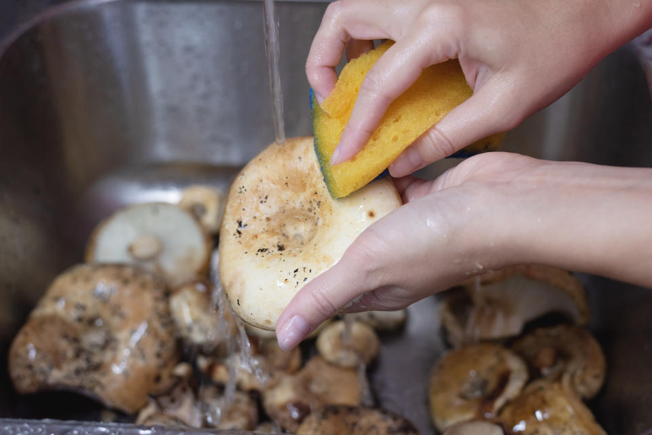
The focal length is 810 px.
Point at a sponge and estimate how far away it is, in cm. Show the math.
Location: (393, 122)
Opposite edges: (316, 150), (466, 84)
Size in the image = sqrt((466 - 316)^2 + (150 - 84)^2) = 164 px
Real size ≈ 7.8 cm
Depth = focal length * real size / size in the image = 810 * 7.8 / 164 = 38.5 cm
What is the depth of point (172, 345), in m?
0.491
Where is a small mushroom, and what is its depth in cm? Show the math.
Location: (98, 336)
Opposite edges: (9, 355), (170, 322)
Size in the image = sqrt((170 - 9)^2 + (355 - 322)^2) = 164 px
Real size ≈ 9.9 cm
Depth = focal length * real size / size in the image = 810 * 9.9 / 164 = 48.9 cm
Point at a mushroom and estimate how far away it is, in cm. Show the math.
Location: (288, 228)
Opposite edges: (229, 300), (384, 178)
Size in the image = sqrt((384 - 229)^2 + (300 - 178)^2) = 197 px
Real size ≈ 9.6 cm
Depth = focal length * real size / size in the image = 810 * 9.6 / 197 = 39.5 cm
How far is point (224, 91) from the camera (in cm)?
58.9
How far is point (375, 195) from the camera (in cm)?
38.1
